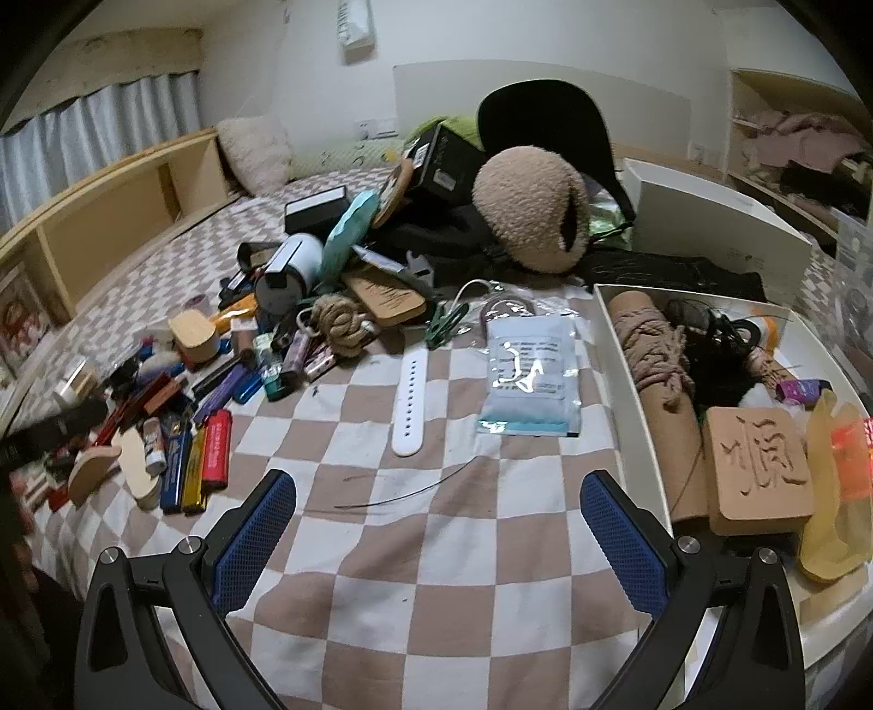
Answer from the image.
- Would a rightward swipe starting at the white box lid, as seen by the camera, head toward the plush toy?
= no
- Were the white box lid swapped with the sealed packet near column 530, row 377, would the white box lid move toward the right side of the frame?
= no
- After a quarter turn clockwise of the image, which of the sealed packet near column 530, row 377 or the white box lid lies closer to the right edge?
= the white box lid
